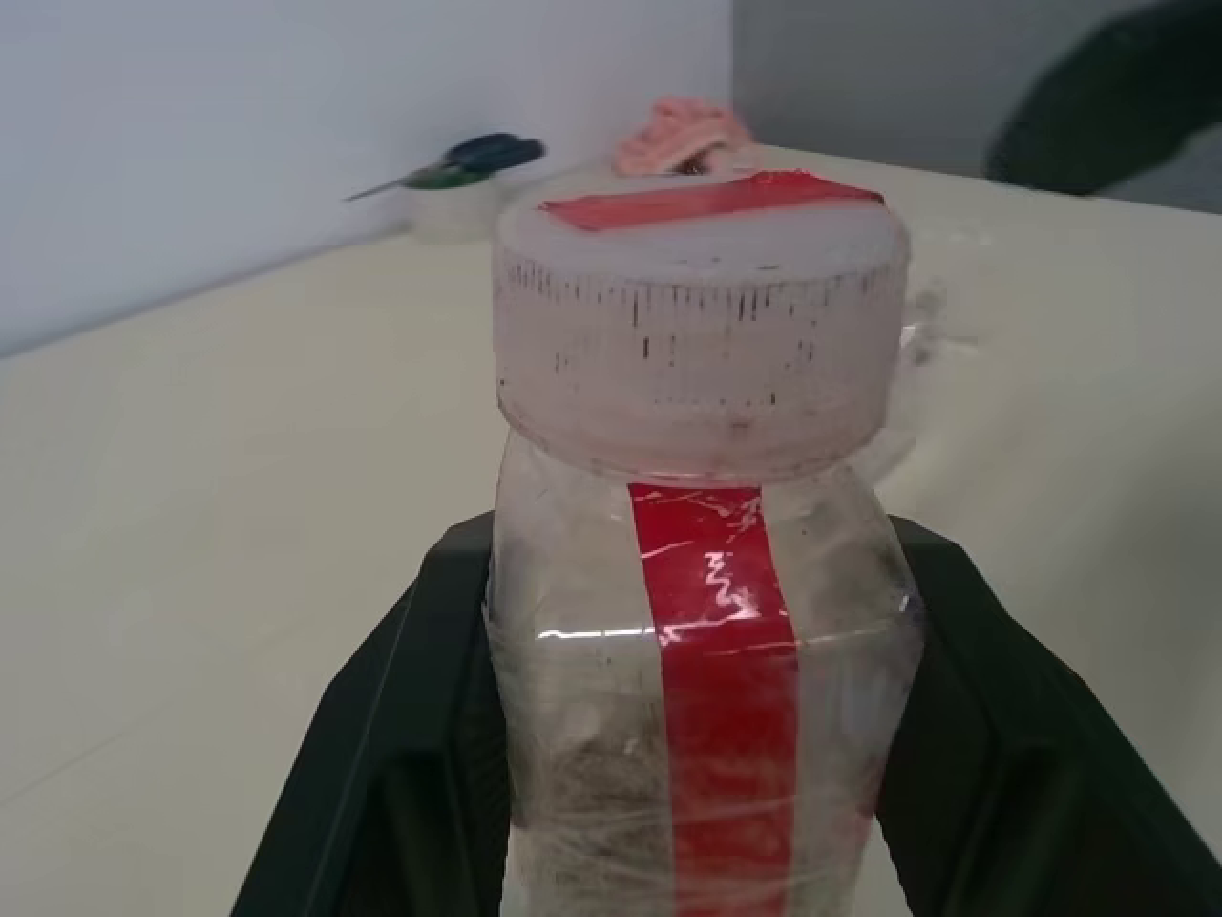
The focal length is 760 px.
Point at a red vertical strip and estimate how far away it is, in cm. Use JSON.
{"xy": [722, 629], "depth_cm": 6.0}
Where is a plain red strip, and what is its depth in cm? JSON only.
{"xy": [770, 190], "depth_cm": 7.1}
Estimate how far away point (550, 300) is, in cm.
6.0
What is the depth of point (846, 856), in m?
0.074
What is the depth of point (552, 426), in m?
0.065
